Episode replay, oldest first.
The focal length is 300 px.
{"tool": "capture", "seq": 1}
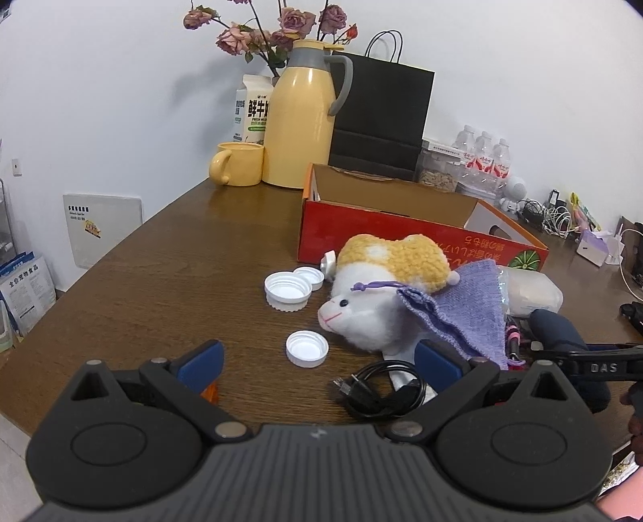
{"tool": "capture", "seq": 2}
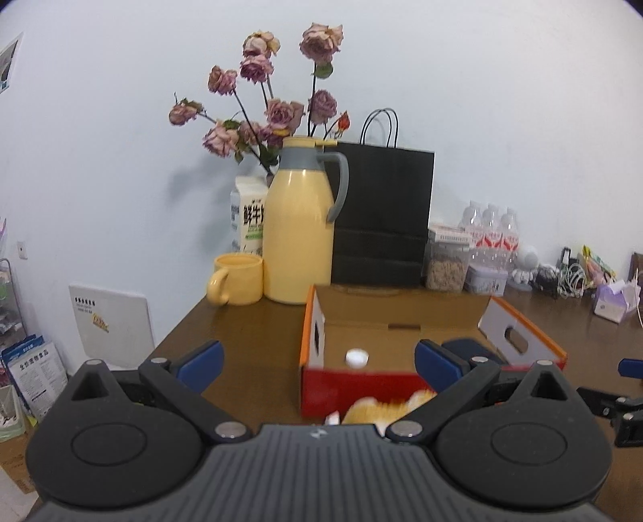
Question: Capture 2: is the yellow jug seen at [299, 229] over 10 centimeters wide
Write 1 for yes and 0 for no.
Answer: 1

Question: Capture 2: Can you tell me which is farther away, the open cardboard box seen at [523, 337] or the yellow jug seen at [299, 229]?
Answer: The yellow jug.

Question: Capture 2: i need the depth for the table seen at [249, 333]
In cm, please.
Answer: Around 45.2 centimeters.

